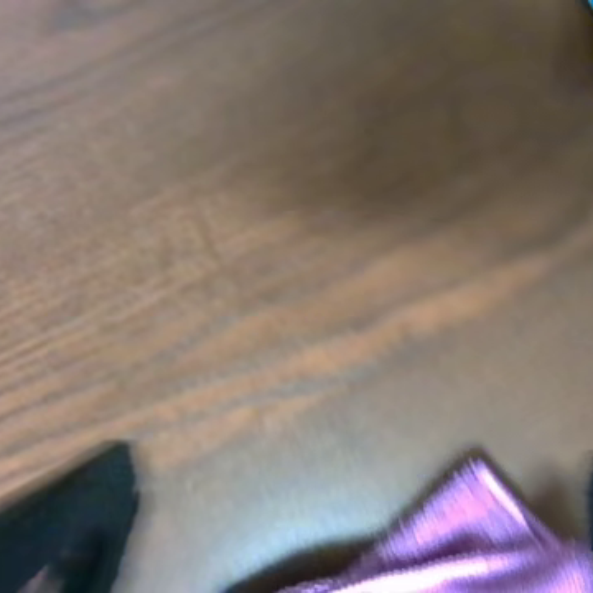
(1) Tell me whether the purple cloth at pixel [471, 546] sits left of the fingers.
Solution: no
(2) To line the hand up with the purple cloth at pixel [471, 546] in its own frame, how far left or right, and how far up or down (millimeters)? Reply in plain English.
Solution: Aligning the claw with the purple cloth at pixel [471, 546] in the gripper's own frame takes 48 millimeters to the right and 122 millimeters down.
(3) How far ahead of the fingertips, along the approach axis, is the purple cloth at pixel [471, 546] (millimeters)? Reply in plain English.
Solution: To be level with the purple cloth at pixel [471, 546], the gripper must still advance 92 millimeters.
